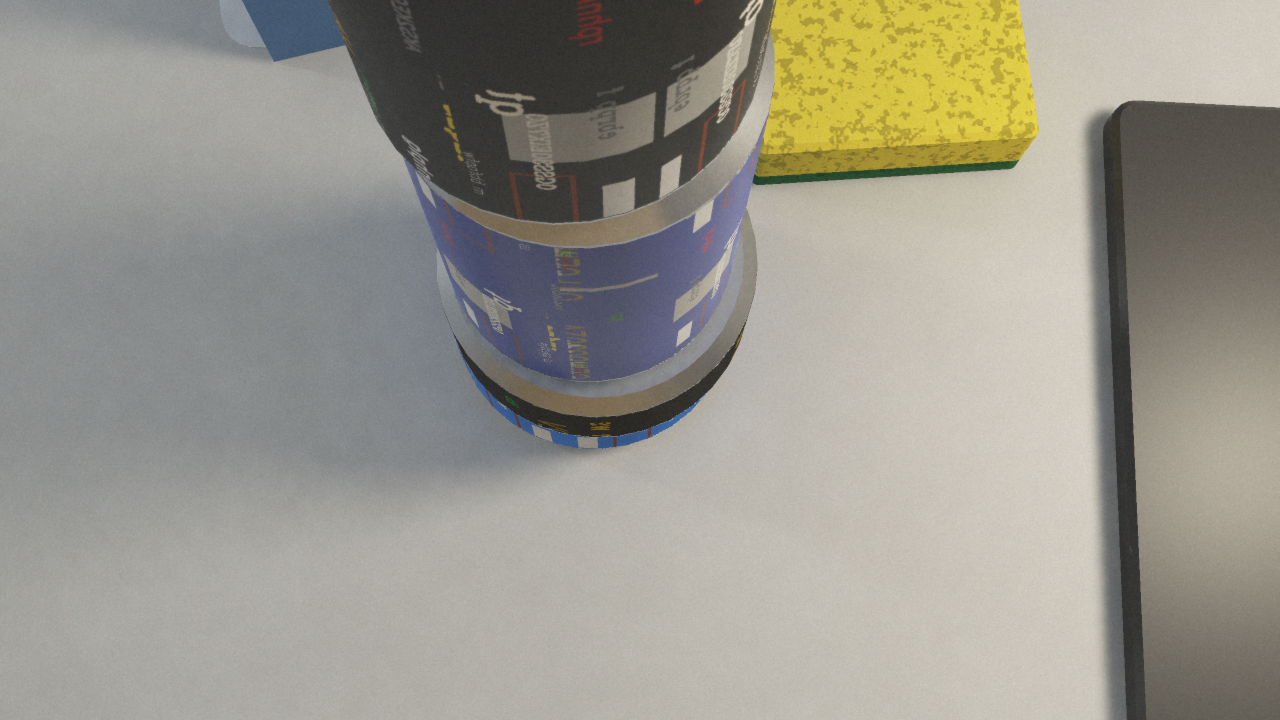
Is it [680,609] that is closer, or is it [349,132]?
[680,609]

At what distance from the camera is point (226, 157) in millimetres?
442

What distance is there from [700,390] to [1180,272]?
0.533ft

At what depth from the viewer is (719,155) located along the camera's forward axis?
0.822ft

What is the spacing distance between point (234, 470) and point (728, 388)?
15.2cm

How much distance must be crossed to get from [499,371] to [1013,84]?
0.186 m

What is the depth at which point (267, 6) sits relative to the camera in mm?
419

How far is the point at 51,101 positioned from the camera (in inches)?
17.56

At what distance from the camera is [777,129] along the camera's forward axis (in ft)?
1.368

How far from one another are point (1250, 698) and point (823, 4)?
0.786ft

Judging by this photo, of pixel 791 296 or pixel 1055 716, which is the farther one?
pixel 791 296

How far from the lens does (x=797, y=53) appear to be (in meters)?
0.424

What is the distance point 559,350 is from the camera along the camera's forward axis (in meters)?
0.321

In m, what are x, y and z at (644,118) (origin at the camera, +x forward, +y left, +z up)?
(0.207, -0.001, 0.036)

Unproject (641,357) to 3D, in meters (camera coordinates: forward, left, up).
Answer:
(0.334, 0.000, 0.001)

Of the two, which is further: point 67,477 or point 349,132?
point 349,132

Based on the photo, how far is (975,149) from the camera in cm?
42.5
